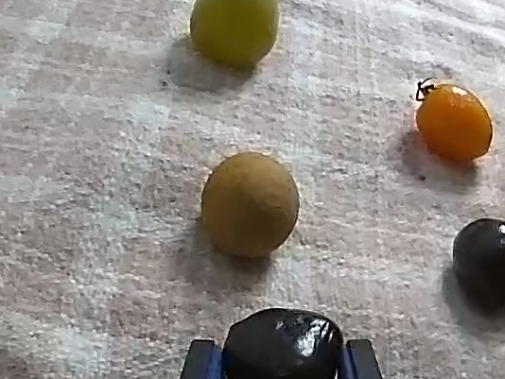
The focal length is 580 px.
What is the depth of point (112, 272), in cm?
13.8
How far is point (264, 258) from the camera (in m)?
0.153
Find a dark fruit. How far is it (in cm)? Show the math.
Position in the image: (489, 250)
Endpoints: (490, 218), (490, 307)
Size in pixels = 307 - 218 = 89 px
Physical size ~ 2.6 cm
Depth = focal length * physical size / size in pixels = 580 * 2.6 / 89 = 16.9 cm
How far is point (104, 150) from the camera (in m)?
0.162
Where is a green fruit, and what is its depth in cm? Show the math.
Position in the image: (236, 4)
Endpoints: (191, 20), (277, 20)
Size in pixels = 277 - 191 = 86 px
Physical size ~ 3.0 cm
Depth = focal length * physical size / size in pixels = 580 * 3.0 / 86 = 20.2 cm
